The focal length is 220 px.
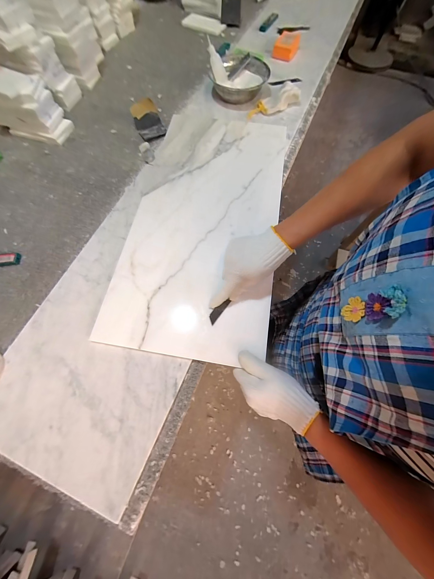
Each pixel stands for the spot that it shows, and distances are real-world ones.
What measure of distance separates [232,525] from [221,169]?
4.351ft

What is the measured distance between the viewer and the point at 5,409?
0.358m

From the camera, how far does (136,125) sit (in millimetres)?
618

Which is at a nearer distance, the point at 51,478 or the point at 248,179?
the point at 51,478

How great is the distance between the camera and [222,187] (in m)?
0.507

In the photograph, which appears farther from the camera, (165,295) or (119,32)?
(119,32)

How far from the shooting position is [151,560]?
0.887 metres

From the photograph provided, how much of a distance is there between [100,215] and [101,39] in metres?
0.792

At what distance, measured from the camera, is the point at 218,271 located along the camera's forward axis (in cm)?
43.2

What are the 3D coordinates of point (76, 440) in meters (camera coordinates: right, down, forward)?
(-0.216, 0.233, 0.340)

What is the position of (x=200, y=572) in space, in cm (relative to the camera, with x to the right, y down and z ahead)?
(-6.4, 111.7, 87.3)

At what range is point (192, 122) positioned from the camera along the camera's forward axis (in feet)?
1.975

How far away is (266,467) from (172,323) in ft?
3.271

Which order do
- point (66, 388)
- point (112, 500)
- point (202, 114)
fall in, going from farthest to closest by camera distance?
point (202, 114), point (66, 388), point (112, 500)

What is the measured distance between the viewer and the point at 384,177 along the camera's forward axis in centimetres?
29.6

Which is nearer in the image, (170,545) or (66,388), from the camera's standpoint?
(66,388)

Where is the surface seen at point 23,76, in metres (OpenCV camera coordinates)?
(-0.470, -0.516, 0.536)

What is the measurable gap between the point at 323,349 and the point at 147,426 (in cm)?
28.6

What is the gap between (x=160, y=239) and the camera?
1.479ft

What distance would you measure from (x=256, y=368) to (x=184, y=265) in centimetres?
23.1

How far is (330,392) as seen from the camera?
23.2 cm

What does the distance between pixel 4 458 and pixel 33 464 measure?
0.170 ft

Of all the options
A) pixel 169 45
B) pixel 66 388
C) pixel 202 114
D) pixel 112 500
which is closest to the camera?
pixel 112 500
